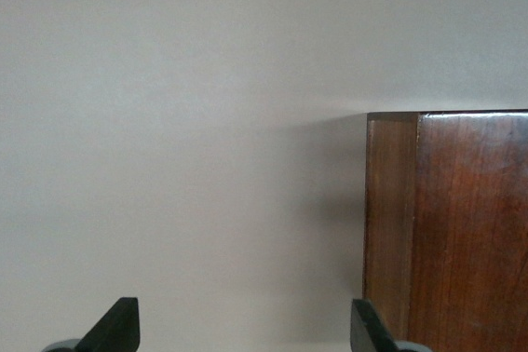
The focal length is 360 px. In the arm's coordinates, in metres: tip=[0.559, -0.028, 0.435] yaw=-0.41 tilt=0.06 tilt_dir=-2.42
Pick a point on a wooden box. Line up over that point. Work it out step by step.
Wooden box: pixel (464, 251)
Where the gripper would land: (268, 181)
Gap right in the picture ≈ 0.218 m
Gap up in the picture ≈ -0.053 m
Picture right, in the arm's axes = (cos(yaw), sin(yaw)) = (cos(-0.41), sin(-0.41)) = (0.917, -0.399)
Picture up, in the arm's axes = (-sin(yaw), cos(yaw)) = (0.399, 0.917)
Move = gap right × picture right + gap up × picture up = 0.218 × (0.917, -0.399) + (-0.053) × (0.399, 0.917) = (0.179, -0.136) m
Goal = tip + move = (0.559, -0.028) + (0.179, -0.136) = (0.738, -0.164) m
Length of the move = √(0.179² + (-0.136)²) = 0.225 m
Lined up before the move (within 0.02 m)? 0.225 ≥ 0.02, so no
